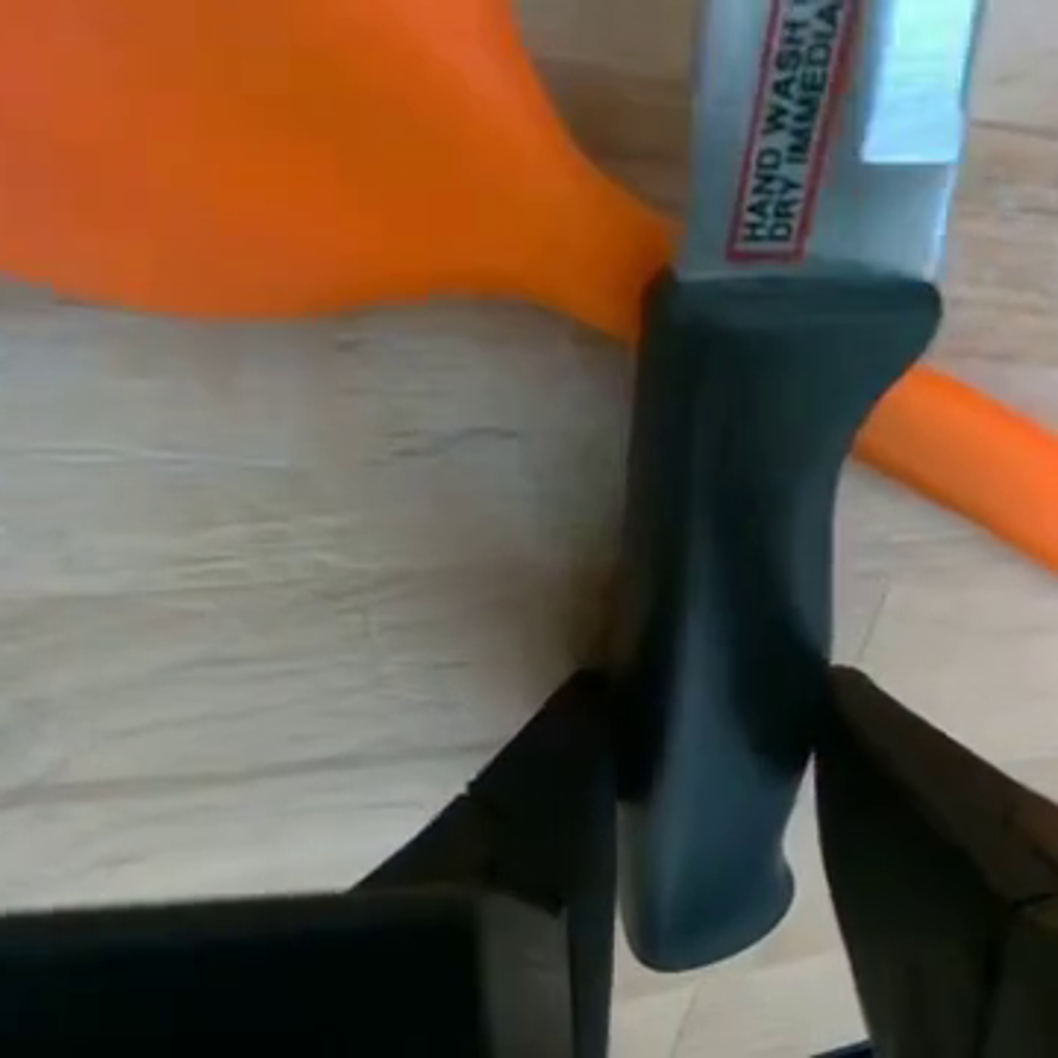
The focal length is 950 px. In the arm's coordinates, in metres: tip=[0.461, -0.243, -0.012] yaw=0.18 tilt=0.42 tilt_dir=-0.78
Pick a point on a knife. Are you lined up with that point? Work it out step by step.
Knife: at (736, 559)
Spot straight below the gripper: (713, 704)
Offset right in the image: about -0.003 m
Offset up in the image: about 0.029 m
Image right, in the arm's axes = (cos(yaw), sin(yaw)) = (cos(0.18), sin(0.18)) = (0.984, 0.179)
Image up, in the arm's axes = (-sin(yaw), cos(yaw)) = (-0.179, 0.984)
Move = offset right * image right + offset up * image up = -0.003 * (0.984, 0.179) + 0.029 * (-0.179, 0.984) = (-0.008, 0.028) m
Target = tip + move = (0.461, -0.243) + (-0.008, 0.028) = (0.453, -0.215) m
Distance to move = sqrt((-0.008)^2 + 0.028^2) = 0.029 m
Lined up (within 0.02 m)? 0.029 >= 0.02, so no
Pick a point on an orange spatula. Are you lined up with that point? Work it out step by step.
Orange spatula: at (327, 177)
Spot straight below the gripper: (713, 704)
Offset right in the image: about -0.031 m
Offset up in the image: about 0.063 m
Image right, in the arm's axes = (cos(yaw), sin(yaw)) = (cos(0.18), sin(0.18)) = (0.984, 0.179)
Image up, in the arm's axes = (-sin(yaw), cos(yaw)) = (-0.179, 0.984)
Move = offset right * image right + offset up * image up = -0.031 * (0.984, 0.179) + 0.063 * (-0.179, 0.984) = (-0.042, 0.056) m
Target = tip + move = (0.461, -0.243) + (-0.042, 0.056) = (0.419, -0.187) m
Distance to move = sqrt((-0.042)^2 + 0.056^2) = 0.070 m
Lined up (within 0.02 m)? 0.070 >= 0.02, so no
